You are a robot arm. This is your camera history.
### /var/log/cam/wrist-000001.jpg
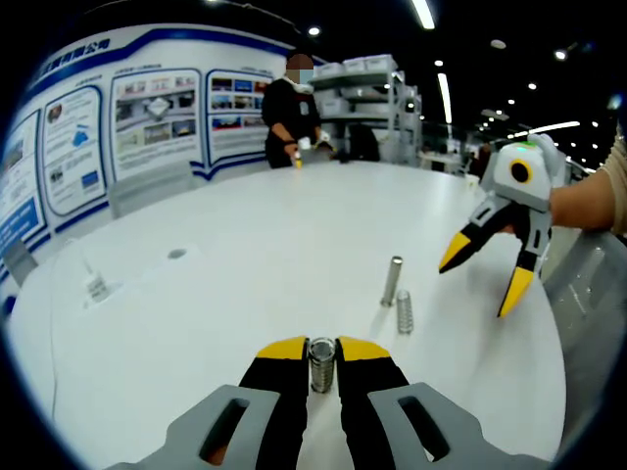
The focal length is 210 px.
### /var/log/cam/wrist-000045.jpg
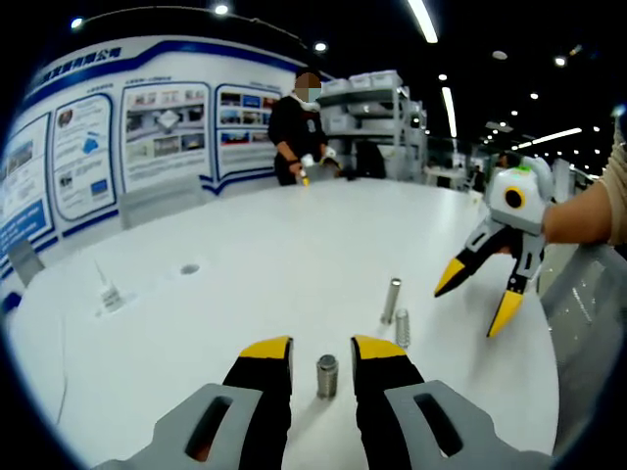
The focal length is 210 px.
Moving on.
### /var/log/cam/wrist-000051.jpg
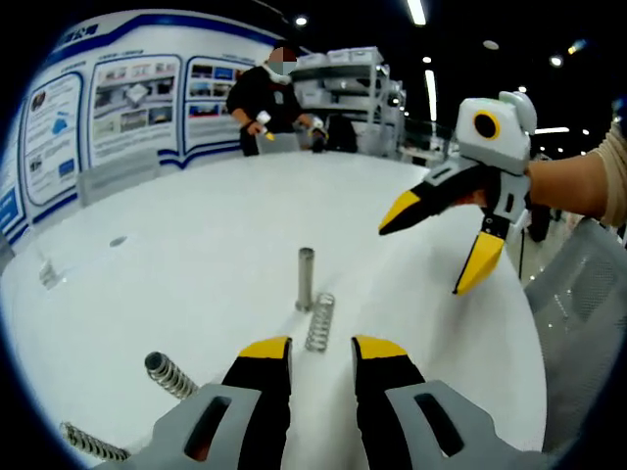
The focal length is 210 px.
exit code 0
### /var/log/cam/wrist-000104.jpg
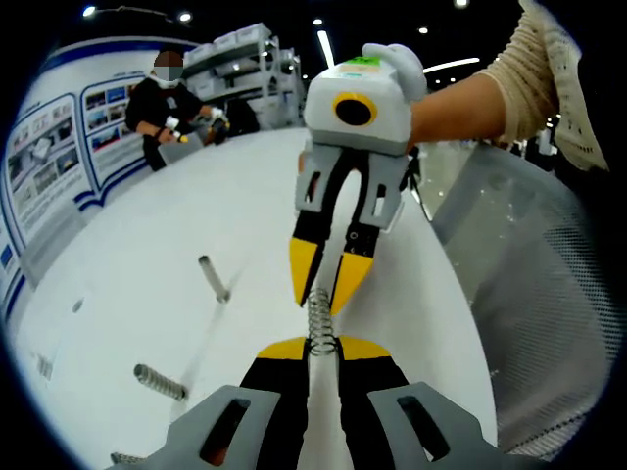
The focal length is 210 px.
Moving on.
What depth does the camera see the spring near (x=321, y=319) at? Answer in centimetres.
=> 13.1
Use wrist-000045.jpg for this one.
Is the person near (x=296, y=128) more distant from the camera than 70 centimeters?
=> yes
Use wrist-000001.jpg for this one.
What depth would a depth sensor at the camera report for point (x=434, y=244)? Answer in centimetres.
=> 33.2
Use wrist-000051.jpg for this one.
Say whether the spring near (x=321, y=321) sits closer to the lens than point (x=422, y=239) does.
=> yes
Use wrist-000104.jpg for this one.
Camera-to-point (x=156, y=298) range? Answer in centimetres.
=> 20.3
